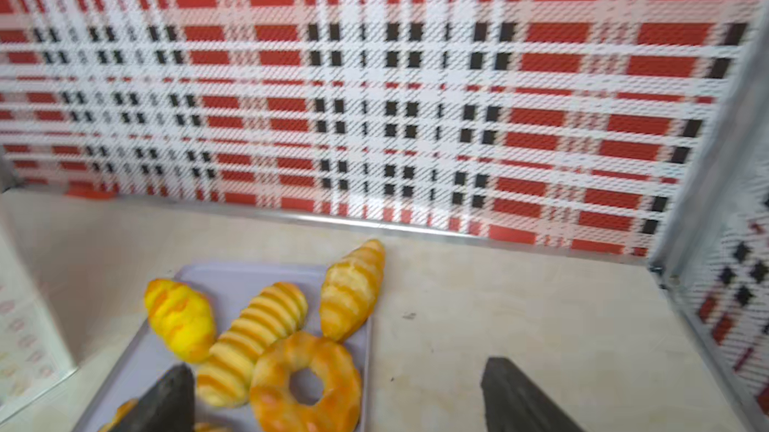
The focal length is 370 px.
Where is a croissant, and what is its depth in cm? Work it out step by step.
Location: (350, 287)
Endpoints: (324, 279), (377, 297)
Size in pixels = √((377 - 324)² + (297 - 279)²) = 56 px
Actual size ≈ 6.3 cm
Depth = focal length × actual size / size in pixels = 370 × 6.3 / 56 = 41.6 cm
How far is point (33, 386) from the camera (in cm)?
37.7
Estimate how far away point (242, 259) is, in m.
0.54
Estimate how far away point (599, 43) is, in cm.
43.3
